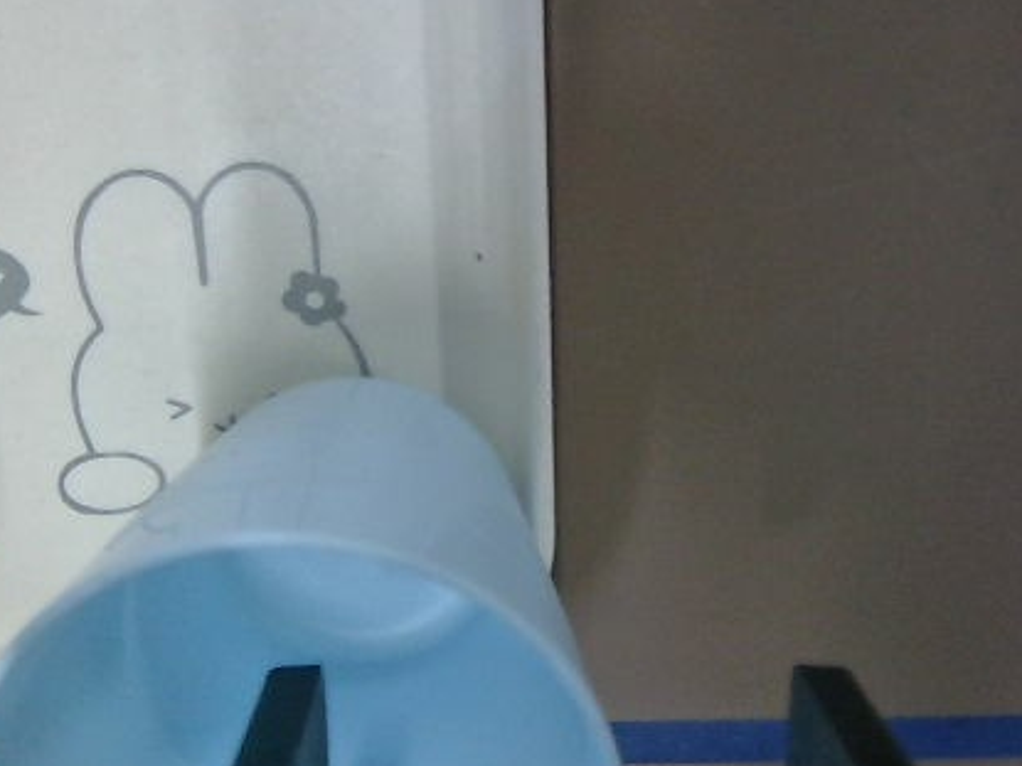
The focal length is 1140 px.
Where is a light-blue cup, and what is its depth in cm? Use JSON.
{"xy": [429, 703], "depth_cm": 19.5}
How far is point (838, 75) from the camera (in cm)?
19.1
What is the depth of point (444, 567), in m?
0.124
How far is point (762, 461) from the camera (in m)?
0.210
